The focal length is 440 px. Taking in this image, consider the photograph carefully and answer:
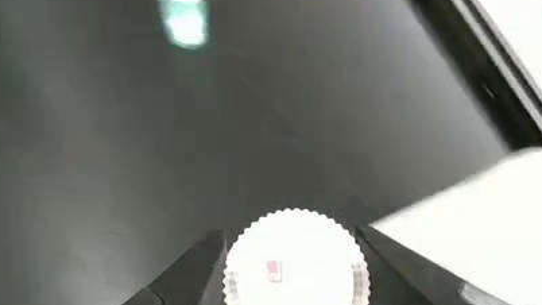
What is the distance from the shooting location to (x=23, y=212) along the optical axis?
252 mm

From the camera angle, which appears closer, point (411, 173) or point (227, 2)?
point (411, 173)

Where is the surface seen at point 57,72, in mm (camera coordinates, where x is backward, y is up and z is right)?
(-283, 52, -138)

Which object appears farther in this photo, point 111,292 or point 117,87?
point 117,87

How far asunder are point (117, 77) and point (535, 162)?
0.243 m

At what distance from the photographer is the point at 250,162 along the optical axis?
27.8 cm

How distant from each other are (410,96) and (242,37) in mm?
122

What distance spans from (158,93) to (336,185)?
128 millimetres

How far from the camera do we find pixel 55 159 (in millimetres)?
264

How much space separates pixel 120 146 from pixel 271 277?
0.204m

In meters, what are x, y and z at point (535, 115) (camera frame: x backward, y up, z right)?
(-0.300, 0.024, 0.177)

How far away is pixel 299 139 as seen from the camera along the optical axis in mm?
286

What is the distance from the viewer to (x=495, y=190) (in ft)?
0.753

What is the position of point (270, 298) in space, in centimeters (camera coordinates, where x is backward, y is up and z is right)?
(-9.2, -3.1, 0.0)

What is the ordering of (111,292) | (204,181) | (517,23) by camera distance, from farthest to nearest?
(517,23) > (204,181) > (111,292)

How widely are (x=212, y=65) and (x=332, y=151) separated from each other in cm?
9.8

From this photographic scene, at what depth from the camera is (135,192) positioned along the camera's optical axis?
26.4cm

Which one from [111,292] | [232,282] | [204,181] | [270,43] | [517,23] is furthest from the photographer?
[517,23]

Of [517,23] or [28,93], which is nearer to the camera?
[28,93]

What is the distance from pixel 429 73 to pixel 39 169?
10.36 inches

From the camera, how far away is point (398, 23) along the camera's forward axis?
0.324m

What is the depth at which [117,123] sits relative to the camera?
27.6 centimetres

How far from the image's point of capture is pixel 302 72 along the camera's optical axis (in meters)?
0.303
